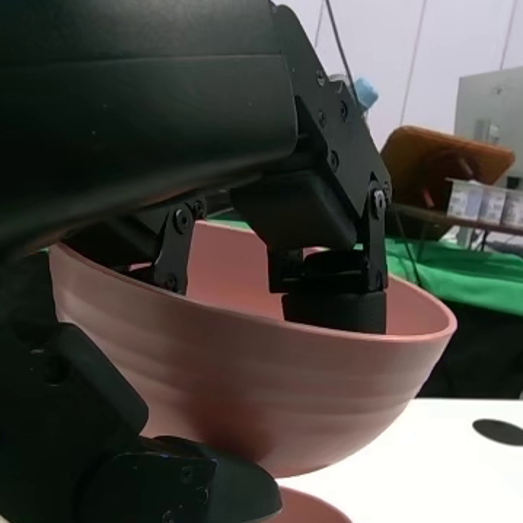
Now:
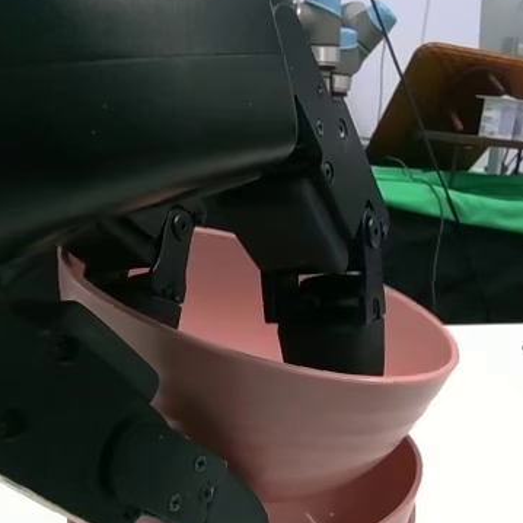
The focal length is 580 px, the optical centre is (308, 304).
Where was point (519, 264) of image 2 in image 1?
[480, 336]
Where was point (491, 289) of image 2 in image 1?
[453, 358]
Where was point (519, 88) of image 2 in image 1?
[486, 172]
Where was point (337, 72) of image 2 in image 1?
hidden
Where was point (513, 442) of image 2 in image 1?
[453, 517]
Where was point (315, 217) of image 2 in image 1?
moved
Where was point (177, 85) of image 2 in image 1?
on the gripper
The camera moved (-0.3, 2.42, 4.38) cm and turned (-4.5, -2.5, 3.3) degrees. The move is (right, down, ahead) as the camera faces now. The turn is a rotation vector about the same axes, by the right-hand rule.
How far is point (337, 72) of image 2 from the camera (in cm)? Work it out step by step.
Same point in image 1: hidden, so can't triangulate
Depth by eye ~ 121.8 cm
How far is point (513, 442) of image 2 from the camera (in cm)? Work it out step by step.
Same point in image 1: (453, 517)
Lens distortion: small
Without the rotation = (453, 517) rotated by (4.5, 2.5, -3.3) degrees = (487, 460)
Parallax in x = 487 - 513 = -26 px
Pixels from centre = 487 - 308 = 179 px
Depth = (focal length * move right - pixels from centre * move ahead) / parallax = (580 * (-0.3) - 179 * 4.38) / (-26) = (-174 - 784.02) / (-26) = -958.02 / (-26) = 36.8 cm
